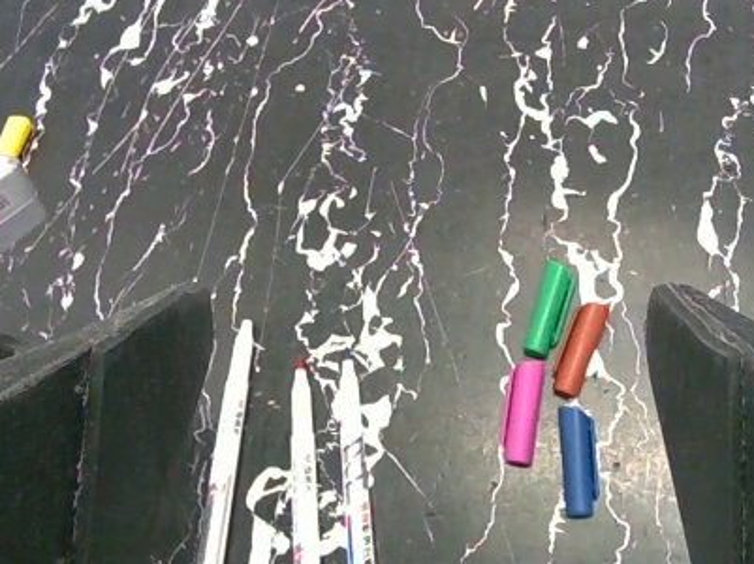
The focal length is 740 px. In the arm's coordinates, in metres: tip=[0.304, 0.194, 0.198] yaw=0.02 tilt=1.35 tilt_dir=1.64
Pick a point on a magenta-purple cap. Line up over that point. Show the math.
Magenta-purple cap: pixel (527, 380)
Where the gripper would land: (522, 442)
Gap right in the image ≈ 0.002 m
Gap up in the image ≈ 0.025 m
Image right, in the arm's axes = (cos(yaw), sin(yaw)) = (cos(0.02), sin(0.02)) = (1.000, 0.020)
Image up, in the arm's axes = (-sin(yaw), cos(yaw)) = (-0.020, 1.000)
Move = gap right × image right + gap up × image up = 0.002 × (1.000, 0.020) + 0.025 × (-0.020, 1.000) = (0.002, 0.025) m
Target = tip + move = (0.304, 0.194) + (0.002, 0.025) = (0.306, 0.219) m
Length of the move = √(0.002² + 0.025²) = 0.025 m
Already lined up (within 0.02 m)? 0.025 ≥ 0.02, so no
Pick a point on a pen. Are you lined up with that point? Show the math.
Pen: pixel (222, 487)
Where the gripper would land: (522, 442)
Gap right in the image ≈ -0.128 m
Gap up in the image ≈ -0.014 m
Image right, in the arm's axes = (cos(yaw), sin(yaw)) = (cos(0.02), sin(0.02)) = (1.000, 0.020)
Image up, in the arm's axes = (-sin(yaw), cos(yaw)) = (-0.020, 1.000)
Move = gap right × image right + gap up × image up = -0.128 × (1.000, 0.020) + (-0.014) × (-0.020, 1.000) = (-0.128, -0.017) m
Target = tip + move = (0.304, 0.194) + (-0.128, -0.017) = (0.176, 0.177) m
Length of the move = √((-0.128)² + (-0.017)²) = 0.129 m
Lined up (within 0.02 m)? 0.129 ≥ 0.02, so no
